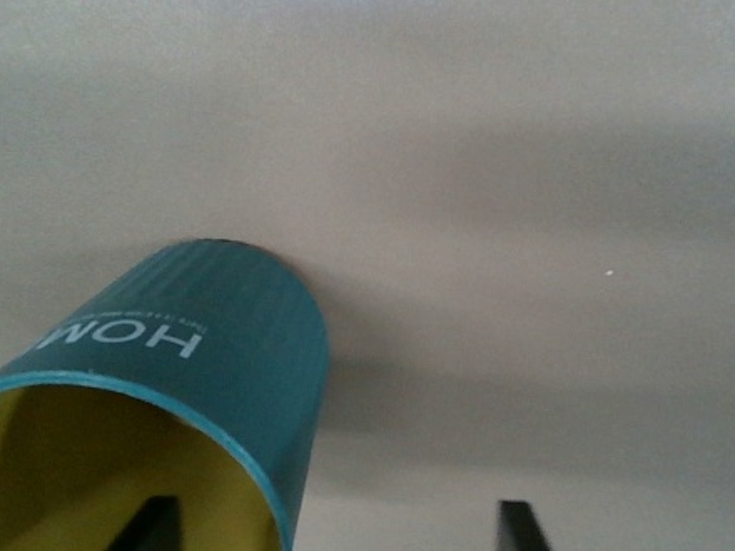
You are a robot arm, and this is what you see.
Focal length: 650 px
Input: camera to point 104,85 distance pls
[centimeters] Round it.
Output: ~20 centimeters.
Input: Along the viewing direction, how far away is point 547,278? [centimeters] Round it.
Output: ~21 centimeters.
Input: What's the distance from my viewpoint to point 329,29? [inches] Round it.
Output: ~7 inches.
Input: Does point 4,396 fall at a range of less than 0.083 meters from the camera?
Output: No.
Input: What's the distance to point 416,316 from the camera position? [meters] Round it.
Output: ~0.22 meters.
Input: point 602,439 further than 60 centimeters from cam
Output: No.
